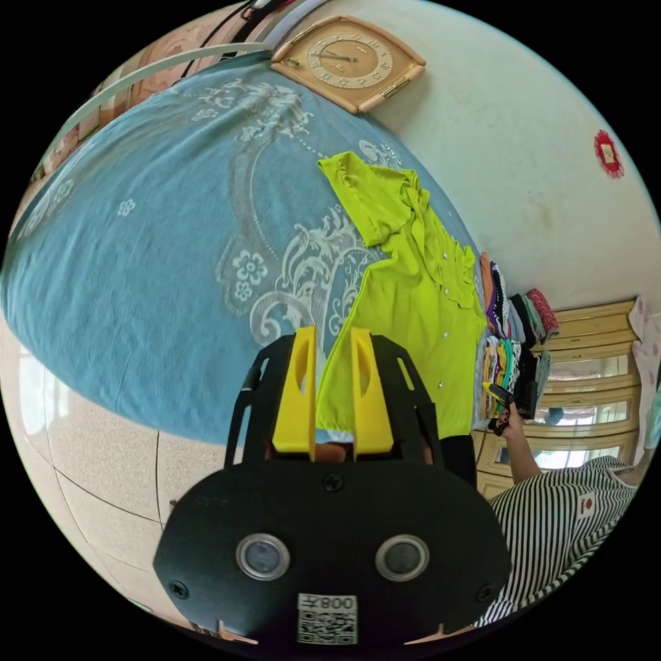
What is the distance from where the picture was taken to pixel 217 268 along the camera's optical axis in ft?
0.672

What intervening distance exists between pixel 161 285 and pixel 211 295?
2.51 inches

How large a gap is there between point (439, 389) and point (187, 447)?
1.009 m

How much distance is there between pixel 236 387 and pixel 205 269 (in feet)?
0.484

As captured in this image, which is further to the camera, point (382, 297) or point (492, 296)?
point (492, 296)

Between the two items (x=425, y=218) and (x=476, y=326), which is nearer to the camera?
(x=425, y=218)

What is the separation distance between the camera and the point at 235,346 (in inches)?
8.41

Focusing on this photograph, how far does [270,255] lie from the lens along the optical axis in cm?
24.8

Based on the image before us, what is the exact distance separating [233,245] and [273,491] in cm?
26.4

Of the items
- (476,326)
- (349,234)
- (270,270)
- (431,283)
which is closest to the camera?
(270,270)

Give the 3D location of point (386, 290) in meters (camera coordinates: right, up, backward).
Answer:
(0.110, 0.096, -0.379)

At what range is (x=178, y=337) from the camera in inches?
6.88

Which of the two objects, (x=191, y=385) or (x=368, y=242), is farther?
(x=368, y=242)

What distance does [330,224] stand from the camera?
0.316m

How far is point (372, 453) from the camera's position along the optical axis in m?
0.062

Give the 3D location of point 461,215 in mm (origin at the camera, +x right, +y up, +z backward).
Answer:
(772, 725, -869)

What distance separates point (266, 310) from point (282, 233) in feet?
0.399

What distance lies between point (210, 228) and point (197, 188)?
0.078 metres

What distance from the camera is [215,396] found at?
19.4 centimetres

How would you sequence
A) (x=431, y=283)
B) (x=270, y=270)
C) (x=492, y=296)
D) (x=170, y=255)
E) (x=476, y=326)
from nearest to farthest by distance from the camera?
(x=170, y=255)
(x=270, y=270)
(x=431, y=283)
(x=476, y=326)
(x=492, y=296)

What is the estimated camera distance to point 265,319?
0.239 meters

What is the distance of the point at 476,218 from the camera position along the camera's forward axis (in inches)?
33.09

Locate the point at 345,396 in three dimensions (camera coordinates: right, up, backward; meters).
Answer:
(0.021, -0.097, -0.305)
